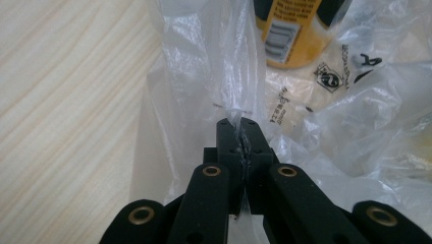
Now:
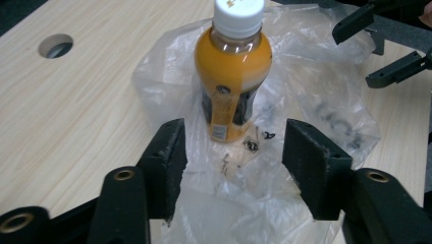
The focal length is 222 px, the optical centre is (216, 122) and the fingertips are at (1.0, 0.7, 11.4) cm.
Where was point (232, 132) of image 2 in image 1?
[303, 46]
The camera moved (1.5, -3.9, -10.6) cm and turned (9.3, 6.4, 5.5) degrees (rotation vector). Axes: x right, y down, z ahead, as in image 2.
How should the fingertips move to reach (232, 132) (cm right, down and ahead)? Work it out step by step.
Match in image 1: (303, 46)
Lens distortion: small
Corrected for the turn = (303, 46) rotated by (-9.3, -6.4, -5.5) degrees = (267, 80)
Shift in y = 80 - 132 = -52 px
Pixels from centre = 80 - 122 = -42 px
Depth = (focal length * move down - pixels from centre * move ahead) / shift = (222 * (-3.9) - (-42) * (-10.6)) / (-52) = (-865.8 - 445.2) / (-52) = -1311 / (-52) = 25.2 cm
Right of the camera = (x - centre x) * depth / focal length = (232 - 216) * 25.2 / 222 = 1.8 cm
Down from the camera = (y - centre y) * depth / focal length = (132 - 122) * 25.2 / 222 = 1.1 cm
From the fingertips = (right, down, depth) - fingertips = (1.8, 1.1, 25.2) - (1.0, 0.7, 11.4) = (0.8, 0.4, 13.8) cm
Between the fingers? no
